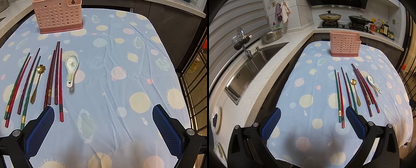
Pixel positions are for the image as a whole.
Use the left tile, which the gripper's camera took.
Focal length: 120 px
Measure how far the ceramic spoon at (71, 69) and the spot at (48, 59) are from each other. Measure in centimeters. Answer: 9.4 cm
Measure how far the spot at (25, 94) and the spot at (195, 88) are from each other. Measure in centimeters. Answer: 151.3 cm
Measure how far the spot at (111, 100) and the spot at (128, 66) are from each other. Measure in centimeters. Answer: 11.5 cm
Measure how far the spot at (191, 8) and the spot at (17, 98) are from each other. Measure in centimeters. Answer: 117.4 cm
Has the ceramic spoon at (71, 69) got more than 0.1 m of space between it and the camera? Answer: yes
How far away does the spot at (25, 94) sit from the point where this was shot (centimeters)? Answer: 27.0 cm
